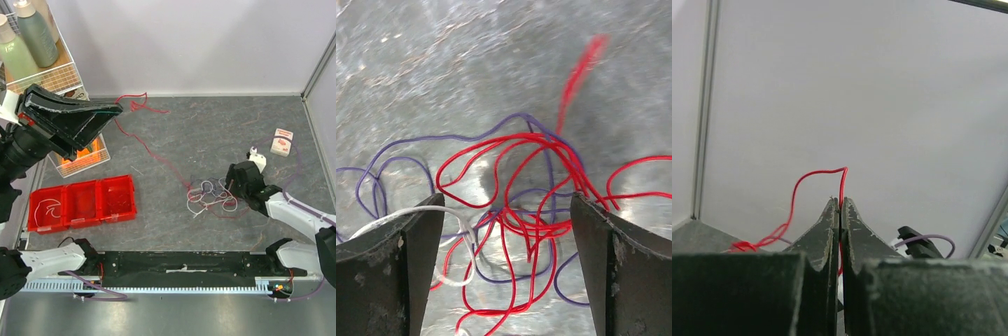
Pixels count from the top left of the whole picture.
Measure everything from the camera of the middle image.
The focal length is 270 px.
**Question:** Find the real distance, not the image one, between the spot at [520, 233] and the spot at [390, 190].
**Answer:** 10.0 centimeters

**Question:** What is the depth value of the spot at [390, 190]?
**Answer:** 20.2 centimeters

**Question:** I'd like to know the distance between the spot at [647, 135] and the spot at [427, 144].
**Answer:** 13.9 centimeters

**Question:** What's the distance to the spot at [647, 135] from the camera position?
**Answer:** 15.3 centimeters

